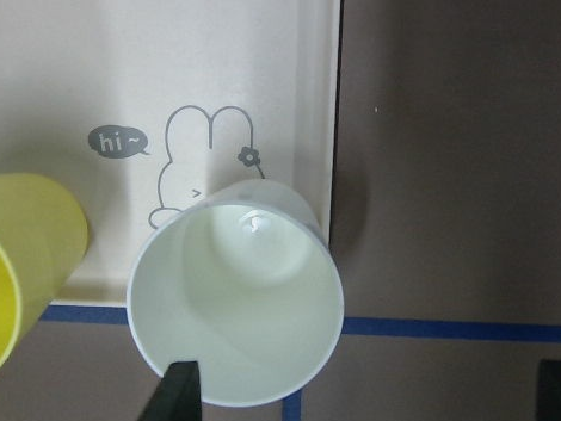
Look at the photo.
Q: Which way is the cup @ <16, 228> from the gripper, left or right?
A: left
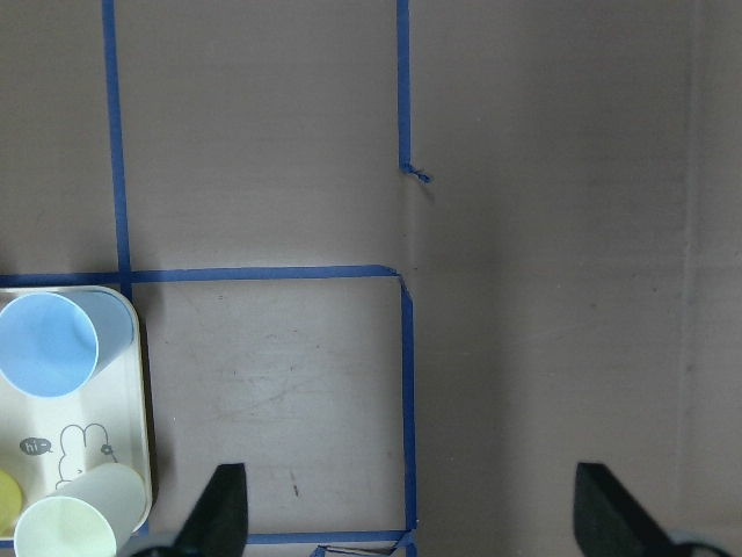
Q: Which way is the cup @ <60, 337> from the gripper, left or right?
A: left
